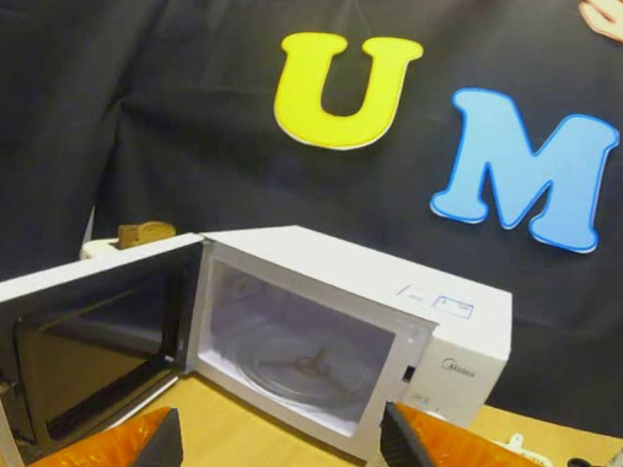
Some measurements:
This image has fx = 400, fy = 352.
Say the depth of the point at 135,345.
Approximately 42.6 cm
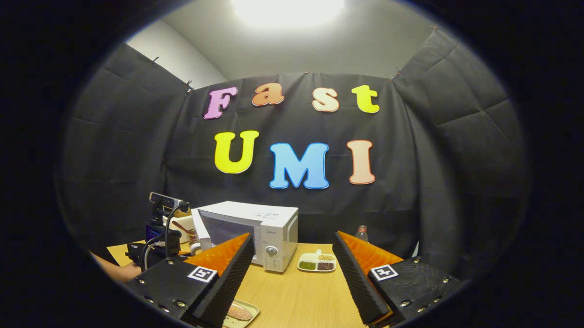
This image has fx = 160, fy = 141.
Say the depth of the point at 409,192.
Approximately 71.3 cm
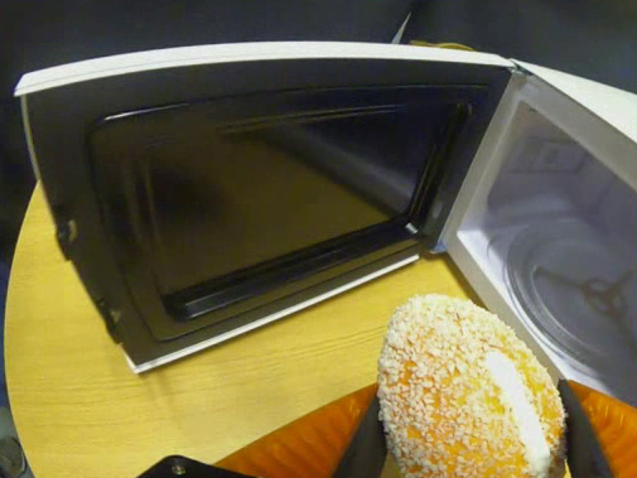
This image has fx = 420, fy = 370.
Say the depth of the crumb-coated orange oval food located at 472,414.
Approximately 10.1 cm
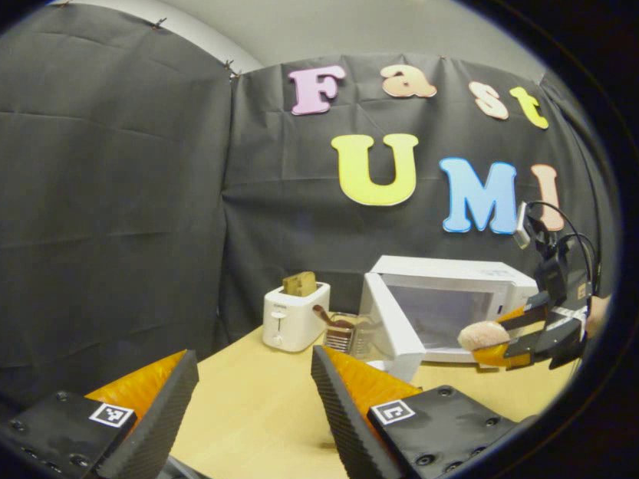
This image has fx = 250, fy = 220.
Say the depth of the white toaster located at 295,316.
Approximately 58.1 cm
